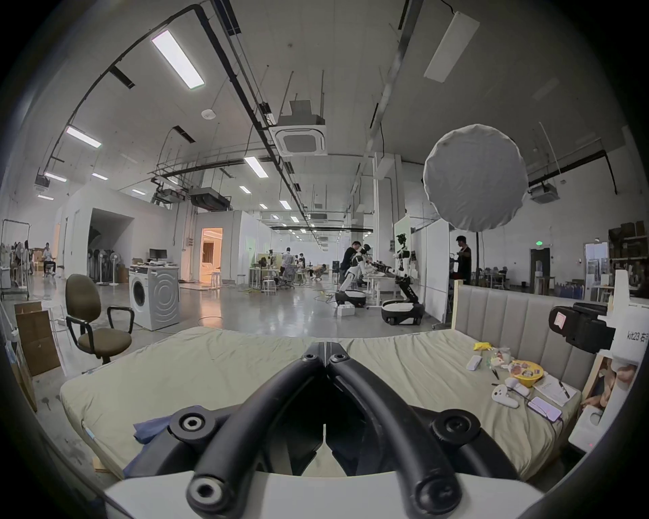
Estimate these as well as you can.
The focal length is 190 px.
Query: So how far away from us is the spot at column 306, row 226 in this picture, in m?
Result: Close to 7.84 meters.
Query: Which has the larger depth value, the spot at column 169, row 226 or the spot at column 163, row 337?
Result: The farther one is the spot at column 169, row 226.
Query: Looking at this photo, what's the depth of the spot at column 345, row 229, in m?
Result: 7.62 meters.
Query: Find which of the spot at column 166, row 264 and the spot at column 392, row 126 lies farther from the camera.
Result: The spot at column 392, row 126 is the more distant one.
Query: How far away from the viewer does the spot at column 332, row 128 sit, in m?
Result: About 5.06 meters.
